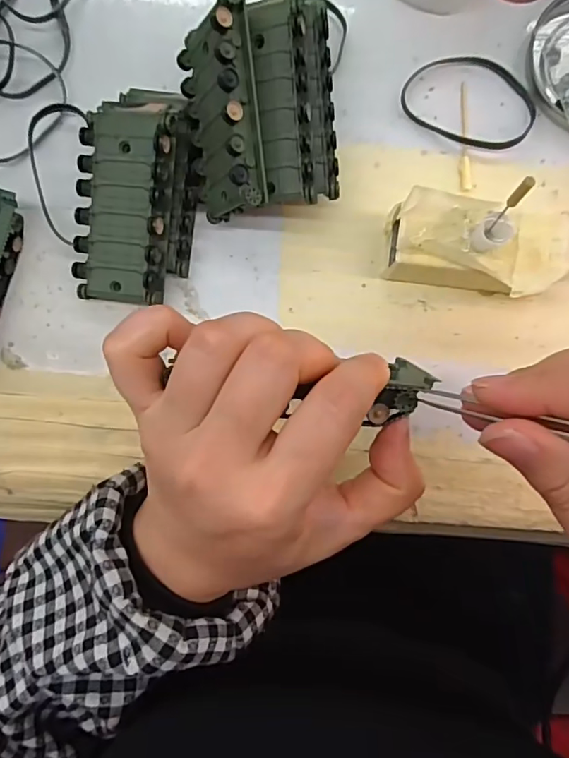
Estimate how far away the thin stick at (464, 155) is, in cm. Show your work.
Endpoints: (461, 82), (468, 192)
Real span ≈ 5.8 cm
Span in the image = √((468 − 461)² + (192 − 82)²) = 110 px
Focal length ≈ 520 px
Distance = focal length × real span ÷ span in the image = 520 × 5.8 ÷ 110 = 27.4 cm
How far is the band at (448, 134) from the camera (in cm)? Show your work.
Endpoints: (400, 103), (534, 103)
Real span ≈ 7.1 cm
Span in the image = 534 − 400 = 134 px
Distance = focal length × real span ÷ span in the image = 520 × 7.1 ÷ 134 = 27.6 cm
